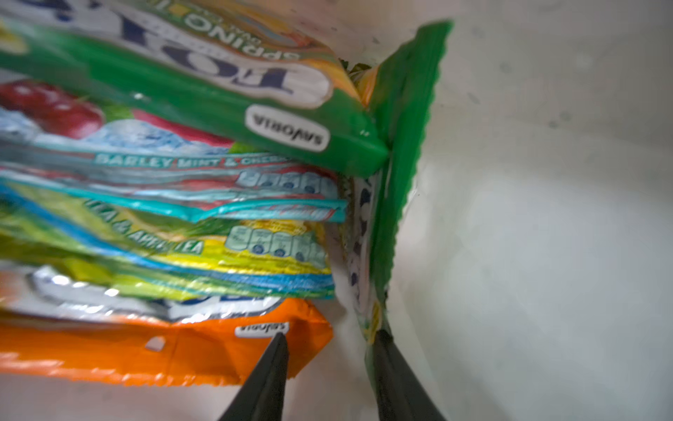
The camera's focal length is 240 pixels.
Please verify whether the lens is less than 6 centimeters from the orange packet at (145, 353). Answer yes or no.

No.

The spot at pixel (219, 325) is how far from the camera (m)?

Roughly 0.101 meters.

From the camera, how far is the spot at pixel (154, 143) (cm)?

Roughly 9.4 centimeters.

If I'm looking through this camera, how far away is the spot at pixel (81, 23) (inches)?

Roughly 2.4 inches.

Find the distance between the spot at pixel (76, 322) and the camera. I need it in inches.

Roughly 3.3 inches.

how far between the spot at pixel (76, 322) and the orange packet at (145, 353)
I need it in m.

Roughly 0.026 meters.

